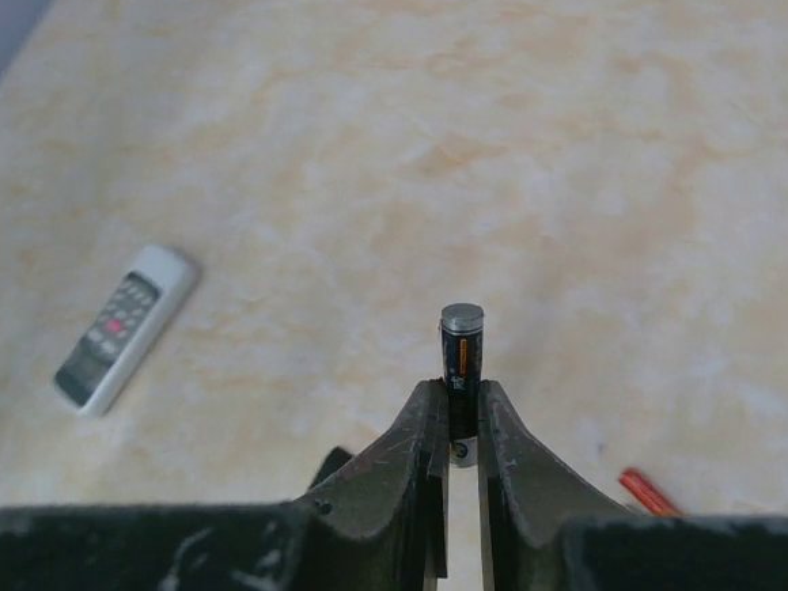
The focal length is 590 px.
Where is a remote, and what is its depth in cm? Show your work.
Position in the image: (108, 353)
Opposite edges: (72, 403), (179, 252)
Span in pixels = √((179 − 72)² + (403 − 252)²) = 185 px
Actual span ≈ 13.2 cm
Distance = focal length × actual span / span in pixels = 590 × 13.2 / 185 = 42.1 cm
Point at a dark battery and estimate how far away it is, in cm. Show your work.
Position in the image: (459, 324)
Opposite edges: (461, 303), (461, 465)
Span in pixels = 465 − 303 = 162 px
Actual span ≈ 4.0 cm
Distance = focal length × actual span / span in pixels = 590 × 4.0 / 162 = 14.6 cm
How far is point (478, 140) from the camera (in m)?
0.409
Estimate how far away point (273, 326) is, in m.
0.410
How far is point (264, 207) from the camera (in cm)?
45.1
